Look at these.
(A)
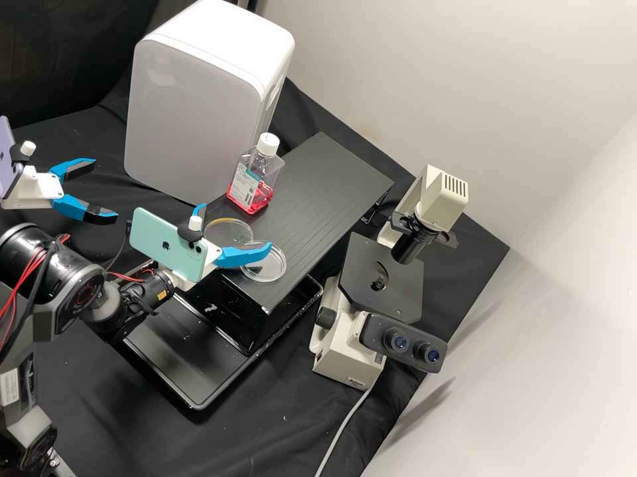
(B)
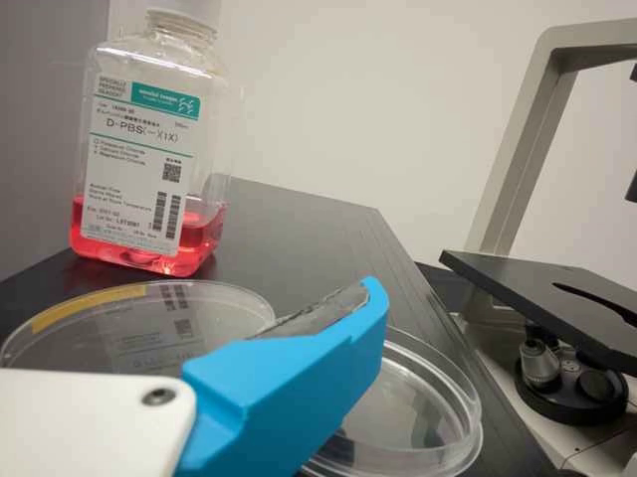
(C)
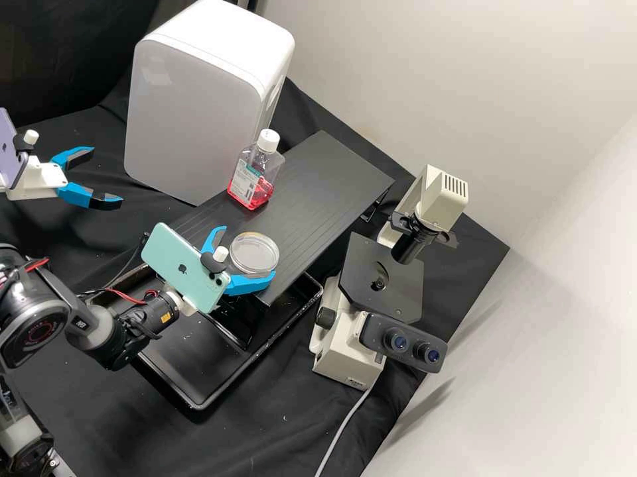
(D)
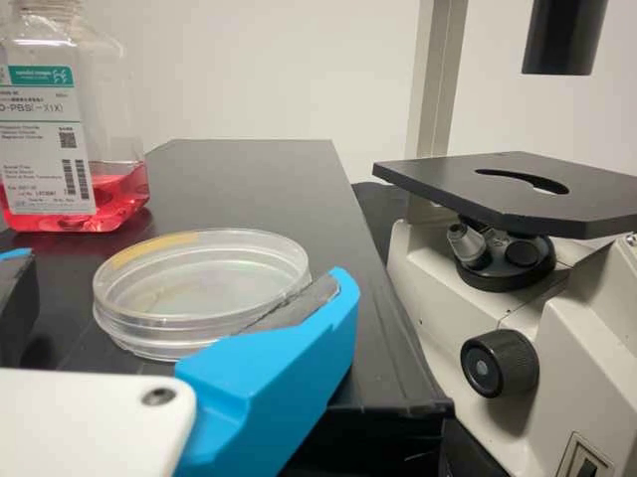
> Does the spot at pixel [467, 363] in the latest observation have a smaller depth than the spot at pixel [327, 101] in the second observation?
yep
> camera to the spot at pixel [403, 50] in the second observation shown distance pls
around 79.8 cm
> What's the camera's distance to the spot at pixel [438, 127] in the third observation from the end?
around 81.4 cm
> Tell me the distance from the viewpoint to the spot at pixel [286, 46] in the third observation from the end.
around 81.9 cm
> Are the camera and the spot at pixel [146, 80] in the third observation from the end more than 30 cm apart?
nope
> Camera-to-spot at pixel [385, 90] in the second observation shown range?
around 81.4 cm
